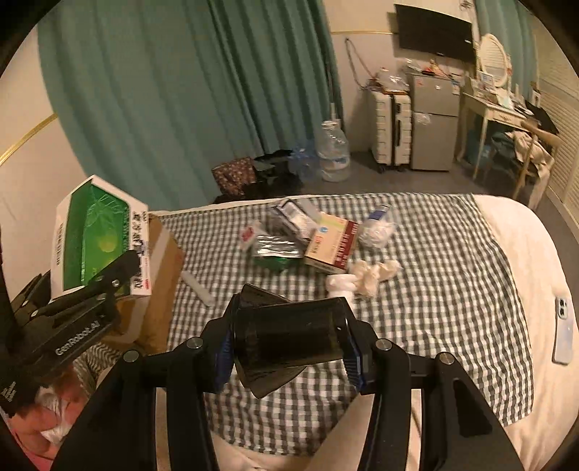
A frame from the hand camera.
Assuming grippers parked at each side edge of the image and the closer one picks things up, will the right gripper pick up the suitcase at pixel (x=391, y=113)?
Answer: yes
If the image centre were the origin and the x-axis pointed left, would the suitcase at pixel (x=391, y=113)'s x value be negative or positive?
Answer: negative
